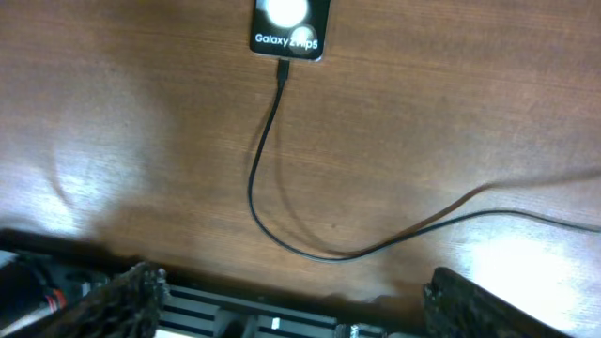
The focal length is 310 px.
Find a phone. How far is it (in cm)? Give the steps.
Position in the image: (288, 27)
Endpoints: (252, 23), (325, 31)
Apparent span = √((325 − 252)² + (31 − 23)²) = 73 px
Actual span ≈ 7.0 cm
Distance = focal length × actual span ÷ apparent span = 310 × 7.0 ÷ 73 = 29.7 cm
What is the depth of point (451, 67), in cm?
27.5
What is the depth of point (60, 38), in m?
0.329
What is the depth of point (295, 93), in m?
0.300
